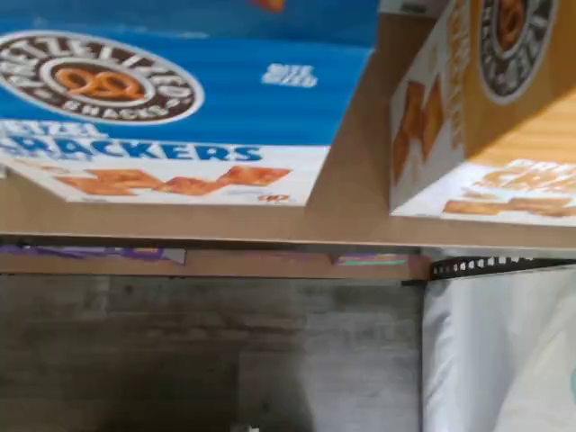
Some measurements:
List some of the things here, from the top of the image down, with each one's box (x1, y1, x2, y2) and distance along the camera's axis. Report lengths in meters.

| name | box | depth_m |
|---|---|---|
| blue cracker box | [0, 0, 378, 205] | 0.159 |
| yellow cracker box | [391, 0, 576, 226] | 0.186 |
| purple package | [0, 245, 83, 258] | 0.777 |
| purple package | [39, 247, 106, 258] | 0.887 |
| purple package | [107, 248, 185, 265] | 0.876 |
| white plastic bag | [495, 284, 576, 432] | 0.870 |

